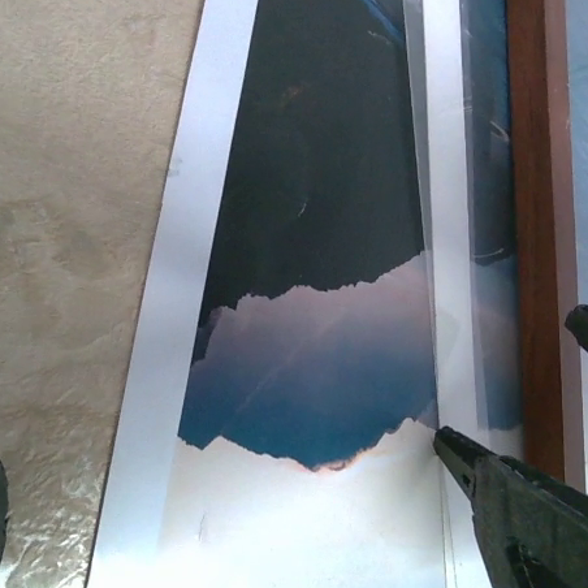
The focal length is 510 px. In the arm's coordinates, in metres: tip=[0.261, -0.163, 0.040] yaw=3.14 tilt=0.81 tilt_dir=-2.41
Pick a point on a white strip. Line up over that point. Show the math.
White strip: pixel (158, 374)
Going straight down, the gripper lands at: (160, 458)
Gap right in the image ≈ -0.001 m
Gap up in the image ≈ 0.020 m
Image right, in the arm's axes = (cos(yaw), sin(yaw)) = (cos(3.14), sin(3.14)) = (-1.000, 0.002)
Image up, in the arm's axes = (-sin(yaw), cos(yaw)) = (-0.002, -1.000)
Move = gap right · image right + gap up · image up = -0.001 · (-1.000, 0.002) + 0.020 · (-0.002, -1.000) = (0.001, -0.020) m
Goal = tip + move = (0.261, -0.163) + (0.001, -0.020) = (0.262, -0.183) m
Distance to move = √(0.001² + (-0.020)²) = 0.02002 m
Already lined up (within 0.02 m)? 0.02002 ≥ 0.02, so no
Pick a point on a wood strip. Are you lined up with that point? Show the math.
Wood strip: pixel (536, 26)
Going straight down, the gripper lands at: (160, 458)
Gap right in the image ≈ 0.166 m
Gap up in the image ≈ 0.156 m
Image right, in the arm's axes = (cos(yaw), sin(yaw)) = (cos(3.14), sin(3.14)) = (-1.000, 0.002)
Image up, in the arm's axes = (-sin(yaw), cos(yaw)) = (-0.002, -1.000)
Move = gap right · image right + gap up · image up = 0.166 · (-1.000, 0.002) + 0.156 · (-0.002, -1.000) = (-0.166, -0.156) m
Goal = tip + move = (0.261, -0.163) + (-0.166, -0.156) = (0.095, -0.319) m
Distance to move = √((-0.166)² + (-0.156)²) = 0.228 m
Lined up (within 0.02 m)? 0.228 ≥ 0.02, so no
